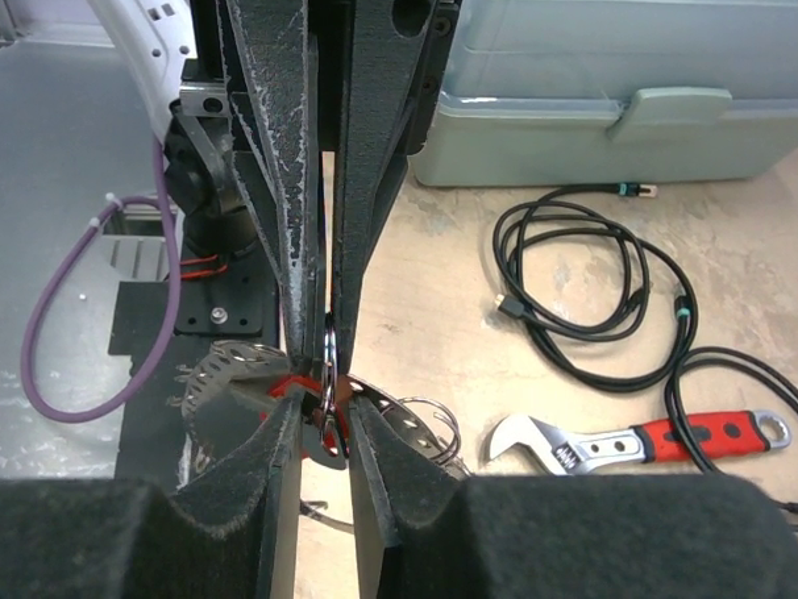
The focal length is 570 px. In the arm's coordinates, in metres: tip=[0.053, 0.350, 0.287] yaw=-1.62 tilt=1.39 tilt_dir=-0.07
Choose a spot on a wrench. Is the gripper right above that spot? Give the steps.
Wrench: at (572, 453)
Where the gripper would land: (326, 391)
Error right in the picture ≈ 0.208 m
Error up in the picture ≈ 0.070 m (measured parallel to the ground, though from here the point appears below the landing spot)
Picture right, in the arm's axes = (cos(yaw), sin(yaw)) = (cos(-1.62), sin(-1.62)) = (-0.049, -0.999)
Picture up, in the arm's axes = (-sin(yaw), cos(yaw)) = (0.999, -0.049)
Move = error right × picture right + error up × picture up = 0.208 × (-0.049, -0.999) + 0.070 × (0.999, -0.049) = (0.060, -0.211) m
New position = tip + move = (0.053, 0.350) + (0.060, -0.211) = (0.113, 0.139) m
Distance to move = √(0.060² + (-0.211)²) = 0.219 m
Lined up (within 0.02 m)? 0.219 ≥ 0.02, so no
